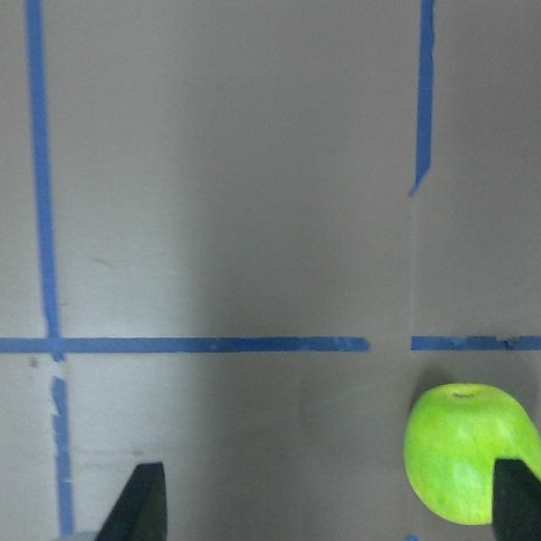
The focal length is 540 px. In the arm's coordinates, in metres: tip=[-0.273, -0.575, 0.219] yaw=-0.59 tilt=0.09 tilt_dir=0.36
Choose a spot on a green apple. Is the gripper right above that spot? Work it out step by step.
Green apple: at (464, 427)
Going straight down, the gripper lands at: (288, 347)
Offset right in the image: about 0.107 m
Offset up in the image: about -0.043 m
Image right, in the arm's axes = (cos(yaw), sin(yaw)) = (cos(-0.59), sin(-0.59)) = (0.831, -0.556)
Image up, in the arm's axes = (-sin(yaw), cos(yaw)) = (0.556, 0.831)
Move = offset right * image right + offset up * image up = 0.107 * (0.831, -0.556) + (-0.043) * (0.556, 0.831) = (0.065, -0.095) m
New position = tip + move = (-0.273, -0.575) + (0.065, -0.095) = (-0.208, -0.670) m
Length of the move = sqrt(0.065^2 + (-0.095)^2) = 0.115 m
Lined up (within 0.02 m)? 0.115 >= 0.02, so no
